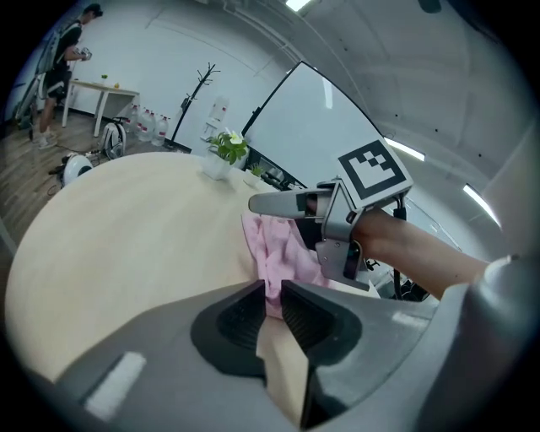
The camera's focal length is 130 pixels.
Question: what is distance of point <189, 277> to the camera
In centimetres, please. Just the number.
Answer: 12.1

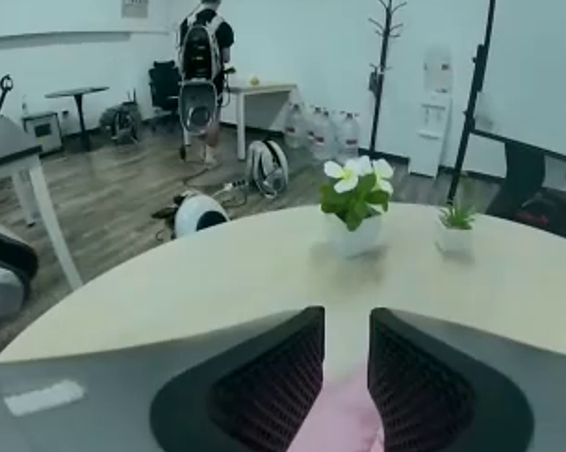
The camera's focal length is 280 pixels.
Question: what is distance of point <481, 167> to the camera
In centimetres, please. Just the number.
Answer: 234.1

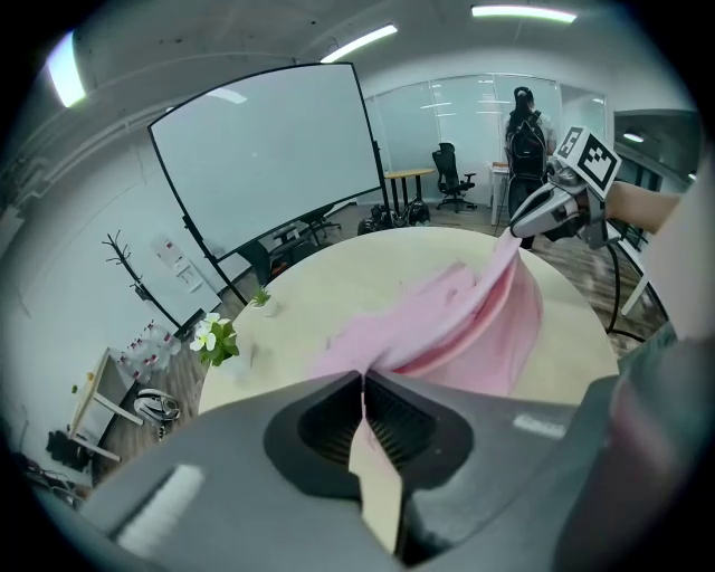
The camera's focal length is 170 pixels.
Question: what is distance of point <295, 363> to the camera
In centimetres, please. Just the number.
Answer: 31.8

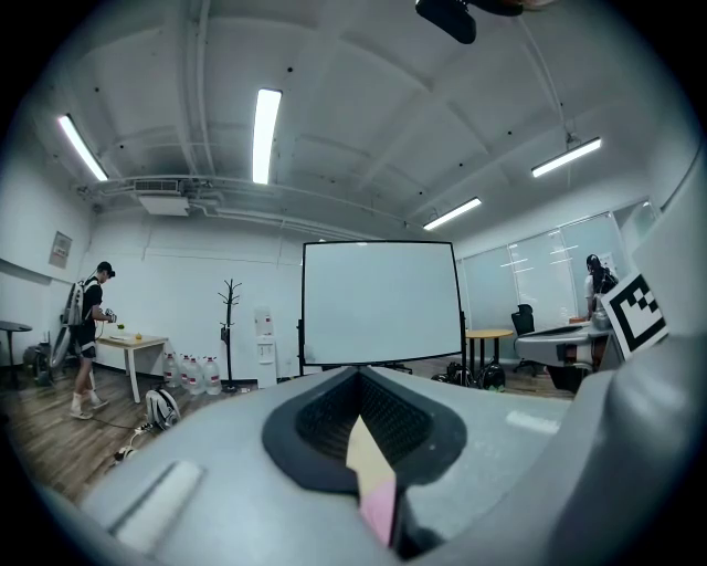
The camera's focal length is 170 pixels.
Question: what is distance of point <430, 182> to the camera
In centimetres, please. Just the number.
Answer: 294.3

